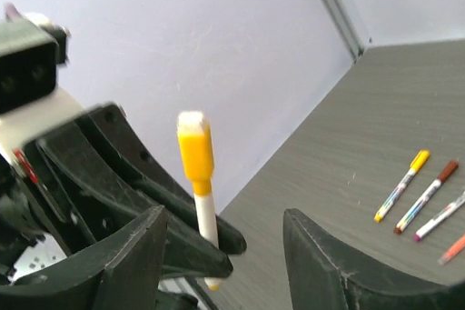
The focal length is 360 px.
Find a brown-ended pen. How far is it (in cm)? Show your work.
Position in the image: (452, 165)
Opposite edges: (394, 232), (456, 161)
Span in the image = √((456 - 394)² + (232 - 161)²) = 94 px
Physical span ≈ 14.1 cm
Depth = focal length · physical span / span in the image = 360 · 14.1 / 94 = 54.0 cm
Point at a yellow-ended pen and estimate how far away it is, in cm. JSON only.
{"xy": [424, 155], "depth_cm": 55.8}
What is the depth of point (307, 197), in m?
0.68
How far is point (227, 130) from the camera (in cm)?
84.4
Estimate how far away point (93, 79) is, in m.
0.69
